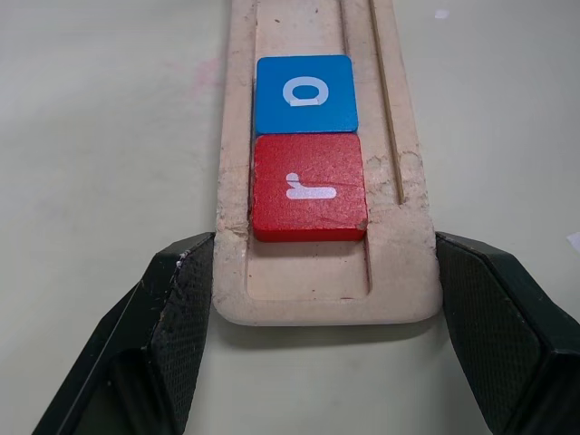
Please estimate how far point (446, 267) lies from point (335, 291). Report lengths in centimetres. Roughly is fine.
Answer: 3 centimetres
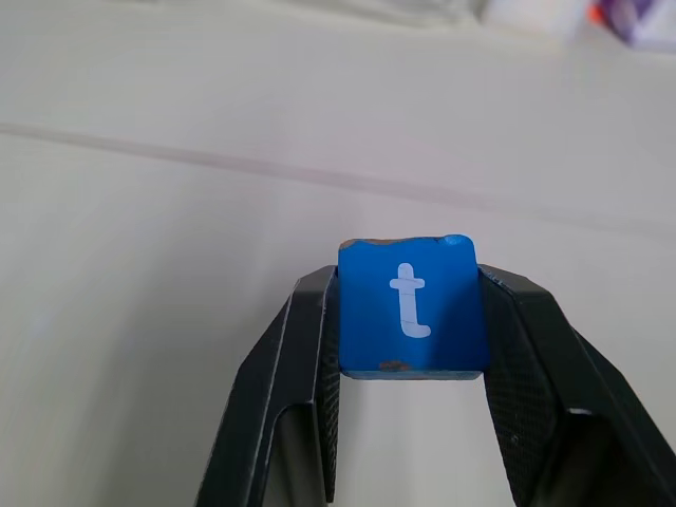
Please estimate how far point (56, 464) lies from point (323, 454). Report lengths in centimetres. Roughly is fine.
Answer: 10 centimetres
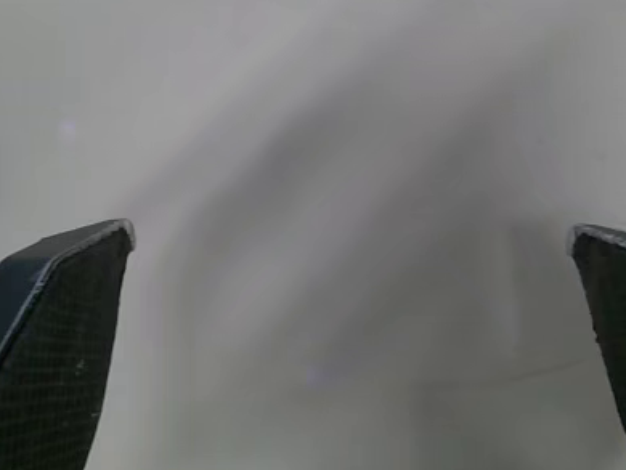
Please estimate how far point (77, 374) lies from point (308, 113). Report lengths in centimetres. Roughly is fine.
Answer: 10 centimetres
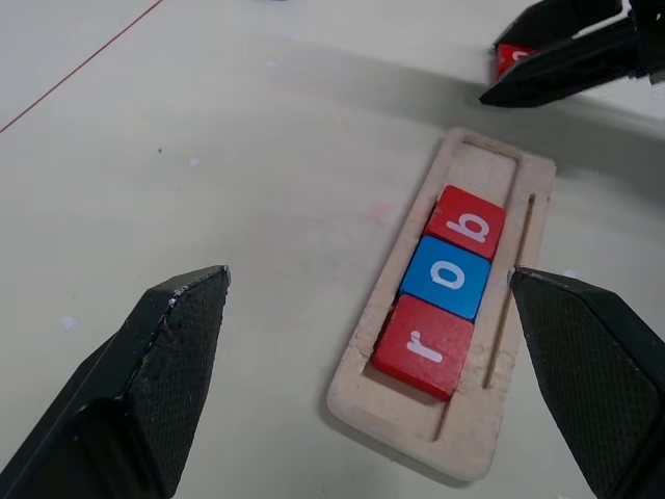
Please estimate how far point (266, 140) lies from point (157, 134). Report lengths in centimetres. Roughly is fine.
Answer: 5 centimetres
